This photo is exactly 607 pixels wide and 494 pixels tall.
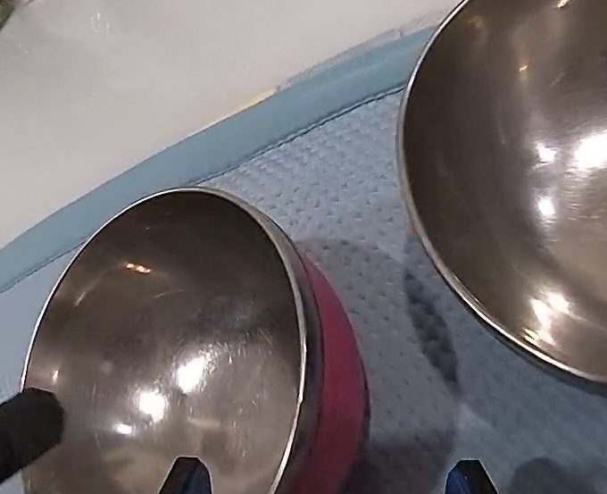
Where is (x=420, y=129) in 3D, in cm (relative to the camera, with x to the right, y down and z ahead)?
(2.7, -2.8, 12.7)

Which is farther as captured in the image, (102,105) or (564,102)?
(102,105)

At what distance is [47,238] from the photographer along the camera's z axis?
0.312 meters

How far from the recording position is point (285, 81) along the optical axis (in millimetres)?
264

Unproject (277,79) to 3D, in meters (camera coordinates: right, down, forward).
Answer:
(-0.013, -0.085, 0.269)

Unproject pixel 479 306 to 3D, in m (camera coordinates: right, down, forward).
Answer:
(0.033, 0.011, 0.098)

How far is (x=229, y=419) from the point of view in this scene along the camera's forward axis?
6.79 inches

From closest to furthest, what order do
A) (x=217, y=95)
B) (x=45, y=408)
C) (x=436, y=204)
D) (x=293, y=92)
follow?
(x=436, y=204) → (x=45, y=408) → (x=293, y=92) → (x=217, y=95)

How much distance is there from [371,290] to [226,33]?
0.207 m

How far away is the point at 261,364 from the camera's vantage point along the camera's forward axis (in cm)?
17.2

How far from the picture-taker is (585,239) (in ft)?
0.426

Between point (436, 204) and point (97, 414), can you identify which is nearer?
point (436, 204)

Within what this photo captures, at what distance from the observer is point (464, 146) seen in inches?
5.16

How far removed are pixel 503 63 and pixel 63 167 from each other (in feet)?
1.024

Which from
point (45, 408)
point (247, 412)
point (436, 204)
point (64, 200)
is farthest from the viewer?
point (64, 200)

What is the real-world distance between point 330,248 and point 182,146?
0.113 m

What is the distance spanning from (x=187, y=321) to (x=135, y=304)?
2.0 centimetres

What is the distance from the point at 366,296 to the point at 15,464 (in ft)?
0.404

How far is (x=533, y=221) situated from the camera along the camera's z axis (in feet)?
0.436

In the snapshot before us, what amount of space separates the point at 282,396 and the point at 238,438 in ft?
0.070

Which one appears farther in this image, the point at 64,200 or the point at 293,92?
the point at 64,200

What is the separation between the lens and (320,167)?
217 millimetres

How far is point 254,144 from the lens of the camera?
24.2 cm
